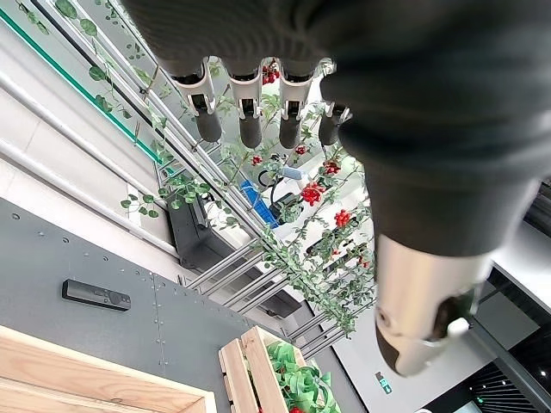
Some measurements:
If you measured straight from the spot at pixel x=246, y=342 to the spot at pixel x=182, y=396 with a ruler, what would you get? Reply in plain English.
The distance of the spot at pixel x=246, y=342 from the spot at pixel x=182, y=396 is about 370mm.
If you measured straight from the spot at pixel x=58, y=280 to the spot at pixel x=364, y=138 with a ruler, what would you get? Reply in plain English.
The distance of the spot at pixel x=58, y=280 from the spot at pixel x=364, y=138 is about 613mm.
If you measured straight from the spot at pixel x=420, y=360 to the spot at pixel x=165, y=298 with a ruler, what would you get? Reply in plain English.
The distance of the spot at pixel x=420, y=360 from the spot at pixel x=165, y=298 is about 766mm.
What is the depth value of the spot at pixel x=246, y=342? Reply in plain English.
The z-distance from the camera to the spot at pixel x=246, y=342 is 784mm.
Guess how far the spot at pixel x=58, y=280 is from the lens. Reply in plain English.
As far as I can tell, the spot at pixel x=58, y=280 is 487mm from the camera.
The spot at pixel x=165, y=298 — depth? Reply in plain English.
From the lens, the spot at pixel x=165, y=298 is about 744mm away.
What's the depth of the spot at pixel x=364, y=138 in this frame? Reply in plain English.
Along the camera's viewing axis, the spot at pixel x=364, y=138 is 63mm out.
